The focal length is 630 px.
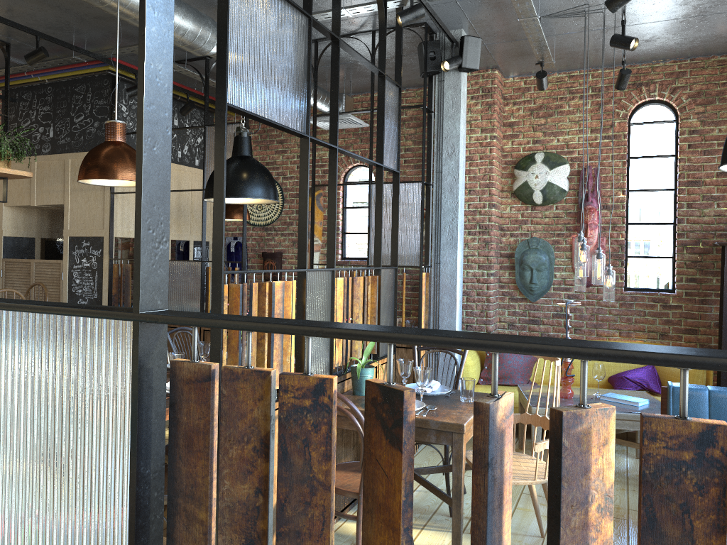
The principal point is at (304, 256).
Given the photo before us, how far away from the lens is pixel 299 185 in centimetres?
312

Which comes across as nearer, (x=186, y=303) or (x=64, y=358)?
(x=64, y=358)

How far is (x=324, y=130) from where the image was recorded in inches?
284

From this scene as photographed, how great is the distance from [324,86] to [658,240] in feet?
11.9

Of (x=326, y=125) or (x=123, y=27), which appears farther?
(x=326, y=125)

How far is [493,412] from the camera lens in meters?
0.54

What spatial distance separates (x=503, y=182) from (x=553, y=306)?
1.31 meters

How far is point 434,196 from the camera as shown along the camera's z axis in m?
5.07

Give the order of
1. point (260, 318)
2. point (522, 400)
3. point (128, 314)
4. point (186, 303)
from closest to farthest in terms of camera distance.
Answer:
point (260, 318), point (128, 314), point (522, 400), point (186, 303)

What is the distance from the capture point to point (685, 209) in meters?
5.58

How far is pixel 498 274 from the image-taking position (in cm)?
622

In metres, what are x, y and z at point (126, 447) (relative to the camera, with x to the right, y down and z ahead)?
(-0.21, 0.23, 0.74)

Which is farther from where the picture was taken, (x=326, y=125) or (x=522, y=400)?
(x=326, y=125)

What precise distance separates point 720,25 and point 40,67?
5.73 meters

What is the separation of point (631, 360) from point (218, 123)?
2150 mm

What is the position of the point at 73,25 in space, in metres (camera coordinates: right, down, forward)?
(-1.87, -1.87, 5.06)

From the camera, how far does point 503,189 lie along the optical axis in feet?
20.6

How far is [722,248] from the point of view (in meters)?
5.35

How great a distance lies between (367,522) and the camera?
0.62 m

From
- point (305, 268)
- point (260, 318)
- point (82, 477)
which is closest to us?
point (260, 318)

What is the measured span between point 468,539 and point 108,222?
14.9 ft

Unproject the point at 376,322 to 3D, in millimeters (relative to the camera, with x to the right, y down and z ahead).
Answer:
(465, 423, 3998)

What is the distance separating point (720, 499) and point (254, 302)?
7.52ft
